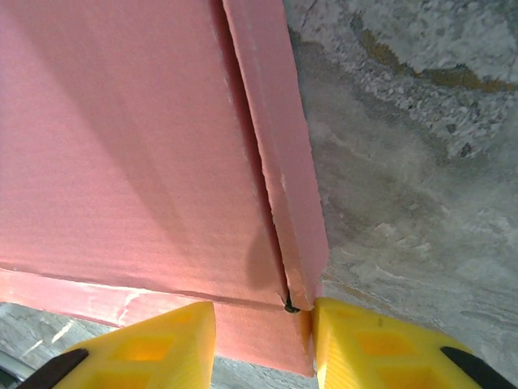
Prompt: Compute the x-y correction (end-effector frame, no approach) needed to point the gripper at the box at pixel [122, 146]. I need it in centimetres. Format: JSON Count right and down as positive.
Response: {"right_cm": -4.4, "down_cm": -4.4}

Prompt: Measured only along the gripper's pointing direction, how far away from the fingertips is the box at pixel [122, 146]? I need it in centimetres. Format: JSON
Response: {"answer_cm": 2.6}

